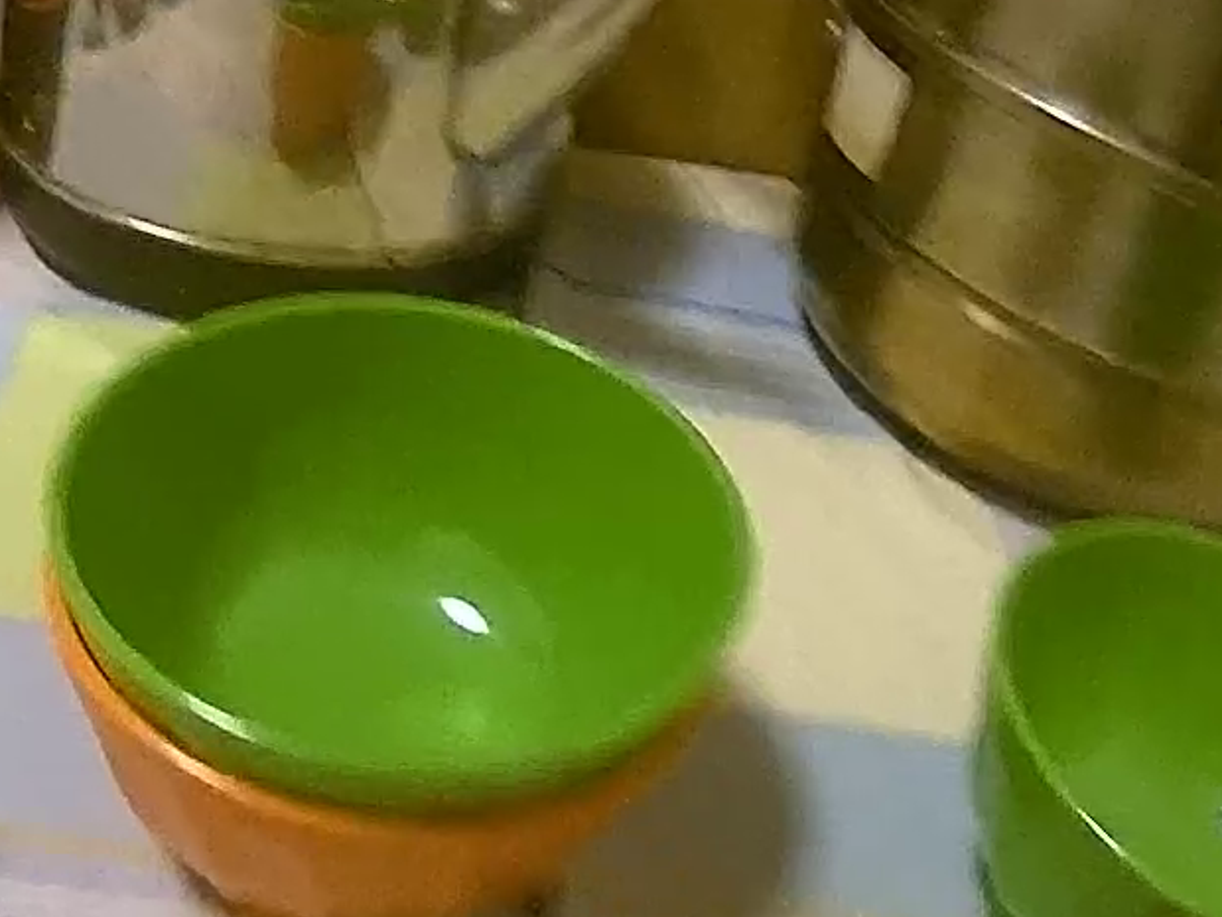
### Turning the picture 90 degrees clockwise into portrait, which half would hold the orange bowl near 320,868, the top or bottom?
top

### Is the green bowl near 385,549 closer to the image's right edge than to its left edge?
no

